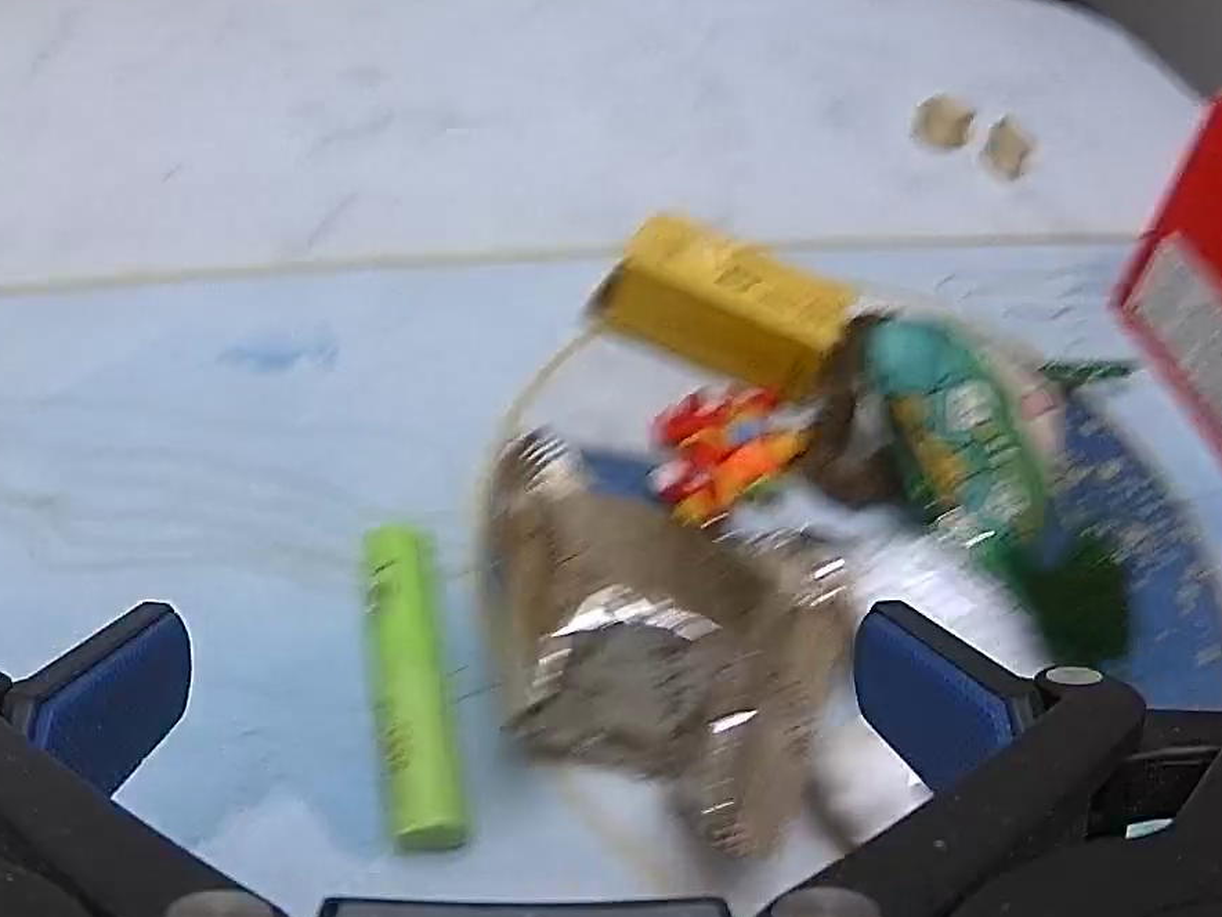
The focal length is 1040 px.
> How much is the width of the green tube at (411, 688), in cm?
1.9 centimeters
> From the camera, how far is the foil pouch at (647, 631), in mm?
203 millimeters
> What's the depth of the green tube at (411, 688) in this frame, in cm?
22.6 centimeters
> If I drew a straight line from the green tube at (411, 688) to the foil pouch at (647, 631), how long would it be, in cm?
5.9 centimeters
